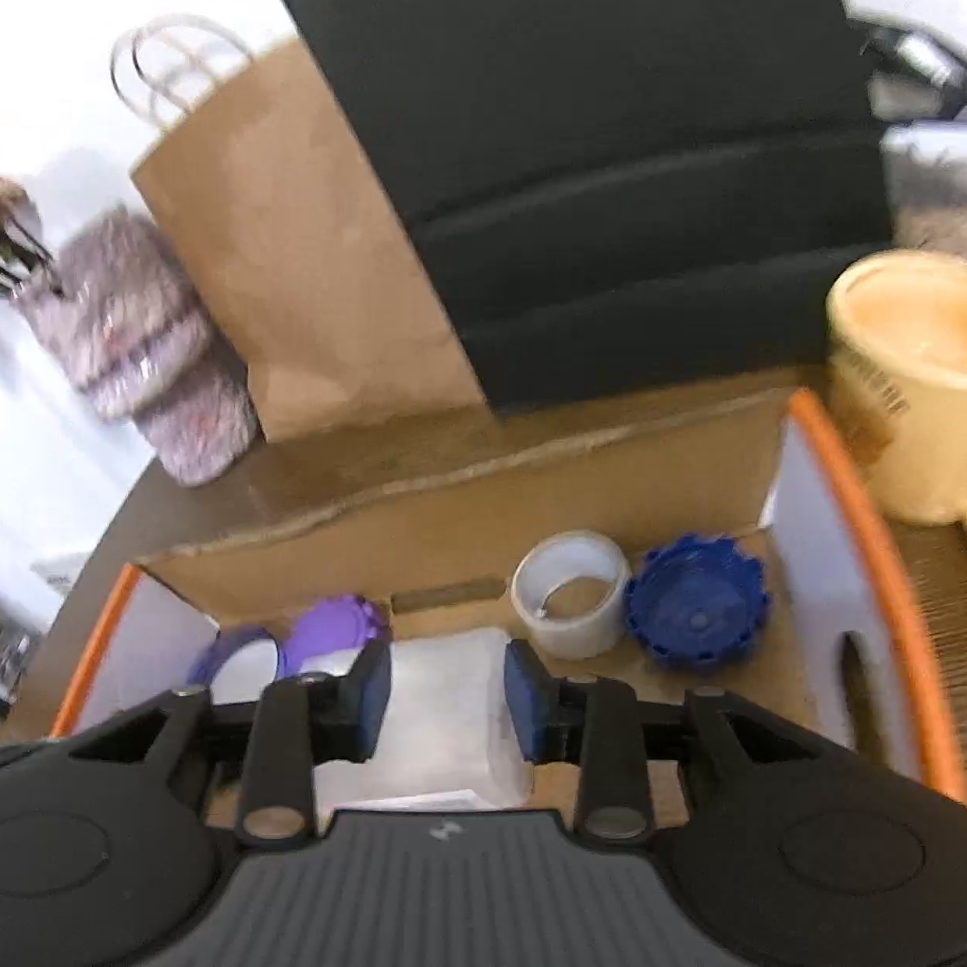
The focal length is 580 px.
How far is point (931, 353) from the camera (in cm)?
18.1
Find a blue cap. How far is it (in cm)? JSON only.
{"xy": [696, 613], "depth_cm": 19.7}
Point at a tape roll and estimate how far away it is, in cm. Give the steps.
Location: (571, 593)
Opposite edges: (562, 658), (575, 530)
Apparent size = sqrt((575 - 562)^2 + (658 - 530)^2) = 129 px
True size: about 5.1 cm
Depth = focal length * true size / apparent size = 580 * 5.1 / 129 = 22.9 cm
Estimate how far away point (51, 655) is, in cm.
42.5
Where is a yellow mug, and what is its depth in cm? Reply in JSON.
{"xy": [930, 390], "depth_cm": 14.4}
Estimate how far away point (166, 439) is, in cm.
45.7
